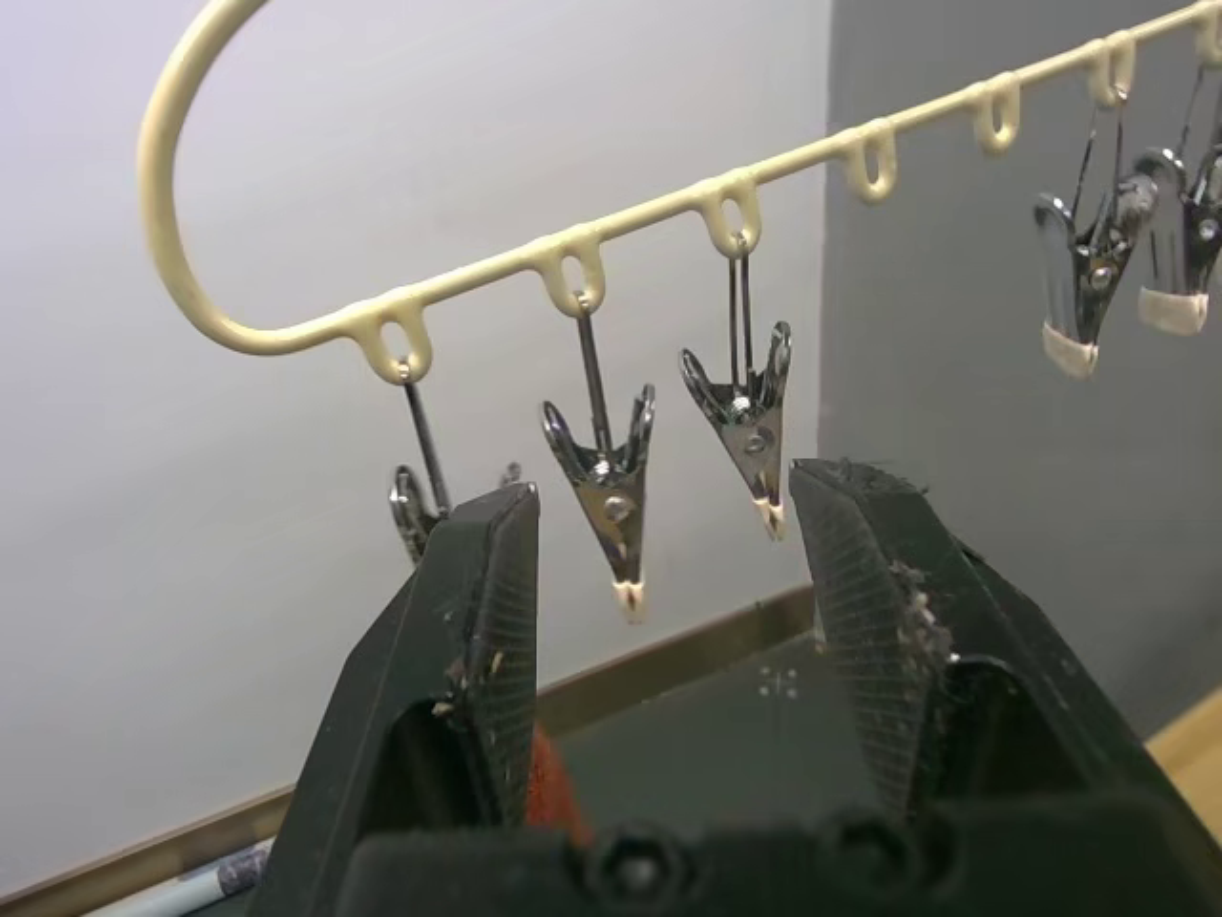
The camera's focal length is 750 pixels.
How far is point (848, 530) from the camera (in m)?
0.08
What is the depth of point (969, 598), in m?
0.07
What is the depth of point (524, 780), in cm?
7.9
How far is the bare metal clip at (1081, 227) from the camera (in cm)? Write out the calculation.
Physical size ≈ 2.8 cm
Edges: (1036, 210), (1134, 247)
Apparent size = √((1134 - 1036)² + (247 - 210)²) = 105 px
Depth = focal length × physical size / apparent size = 750 × 2.8 / 105 = 20.0 cm
